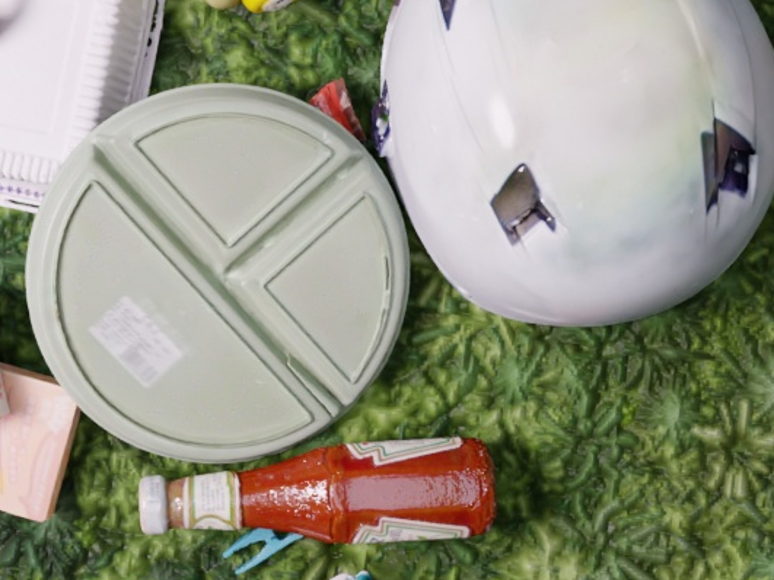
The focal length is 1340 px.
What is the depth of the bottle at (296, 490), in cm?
78.4
